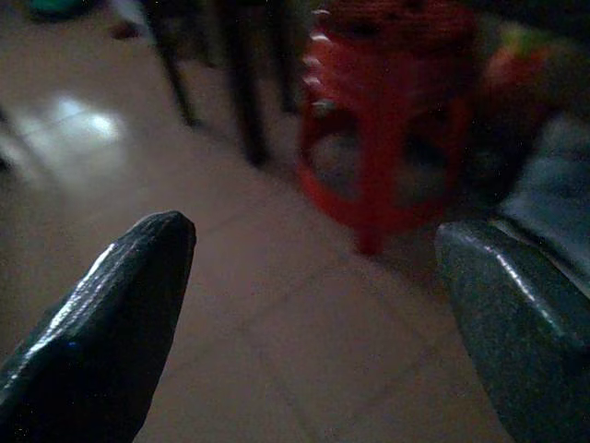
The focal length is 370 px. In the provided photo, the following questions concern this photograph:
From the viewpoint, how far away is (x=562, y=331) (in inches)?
2.30

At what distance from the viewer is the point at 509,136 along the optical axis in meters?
0.859

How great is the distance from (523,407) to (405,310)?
778 mm

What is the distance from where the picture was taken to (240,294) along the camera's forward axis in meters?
0.869

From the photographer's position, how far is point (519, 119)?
83.7 centimetres

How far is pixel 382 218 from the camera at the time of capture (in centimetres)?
78.1

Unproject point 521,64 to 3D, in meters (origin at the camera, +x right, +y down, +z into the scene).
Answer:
(0.494, -0.327, 0.812)

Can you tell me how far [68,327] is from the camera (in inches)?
2.26

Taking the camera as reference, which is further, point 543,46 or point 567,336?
point 543,46

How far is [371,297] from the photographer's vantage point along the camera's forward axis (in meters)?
0.824

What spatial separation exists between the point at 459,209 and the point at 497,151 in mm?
159

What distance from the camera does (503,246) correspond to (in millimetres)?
77

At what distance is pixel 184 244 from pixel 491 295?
0.071 meters

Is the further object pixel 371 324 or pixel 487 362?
pixel 371 324

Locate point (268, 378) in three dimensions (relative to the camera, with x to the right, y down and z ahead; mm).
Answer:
(-52, 327, 743)

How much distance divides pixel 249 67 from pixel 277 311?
570 mm

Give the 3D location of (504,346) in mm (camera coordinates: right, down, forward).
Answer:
(40, 25, 71)

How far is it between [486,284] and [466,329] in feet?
0.047

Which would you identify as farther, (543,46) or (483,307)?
(543,46)

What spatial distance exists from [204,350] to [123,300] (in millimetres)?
803

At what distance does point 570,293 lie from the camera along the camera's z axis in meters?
0.064
